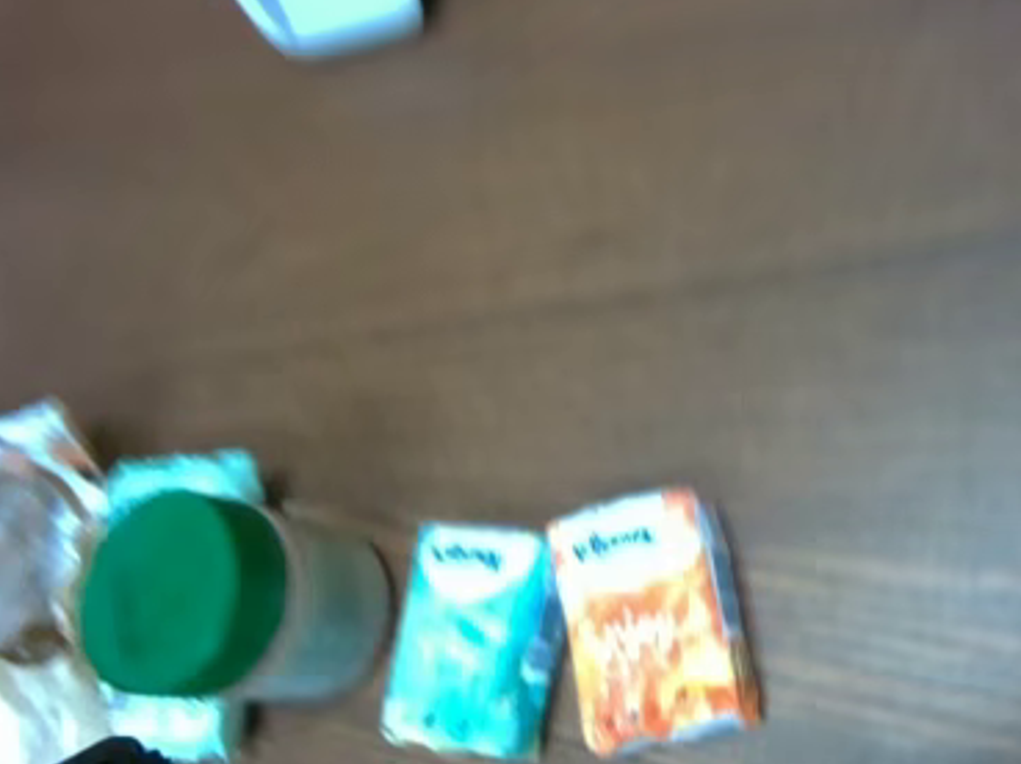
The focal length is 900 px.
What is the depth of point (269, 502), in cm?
38.0
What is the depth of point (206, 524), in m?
0.278
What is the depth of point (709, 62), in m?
0.357
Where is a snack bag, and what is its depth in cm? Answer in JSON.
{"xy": [643, 563], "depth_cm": 28.4}
